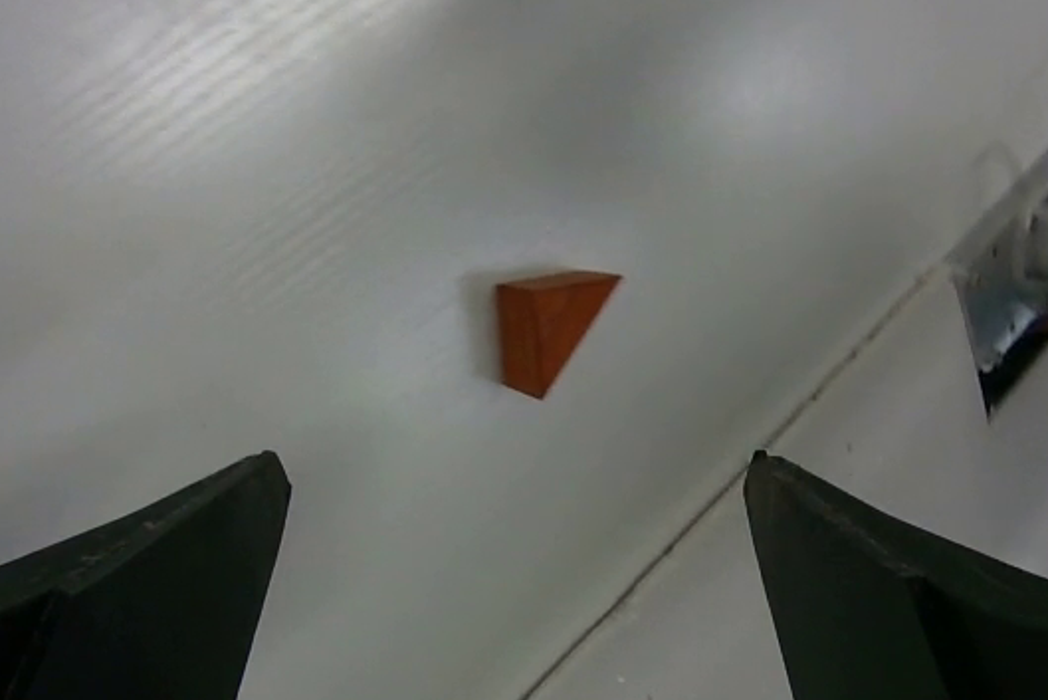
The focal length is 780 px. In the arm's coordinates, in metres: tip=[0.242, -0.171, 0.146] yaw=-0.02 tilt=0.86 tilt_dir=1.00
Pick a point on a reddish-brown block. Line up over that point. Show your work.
Reddish-brown block: pixel (549, 312)
Spot straight below the gripper: (313, 374)
Gap right in the picture ≈ 0.081 m
Gap up in the picture ≈ 0.019 m
Picture right, in the arm's axes = (cos(yaw), sin(yaw)) = (cos(-0.02), sin(-0.02)) = (1.000, -0.020)
Picture up, in the arm's axes = (-sin(yaw), cos(yaw)) = (0.020, 1.000)
Move = gap right × picture right + gap up × picture up = 0.081 × (1.000, -0.020) + 0.019 × (0.020, 1.000) = (0.081, 0.017) m
New position = tip + move = (0.242, -0.171) + (0.081, 0.017) = (0.323, -0.154) m
Distance to move = √(0.081² + 0.017²) = 0.083 m
Already lined up (within 0.02 m)? 0.083 ≥ 0.02, so no
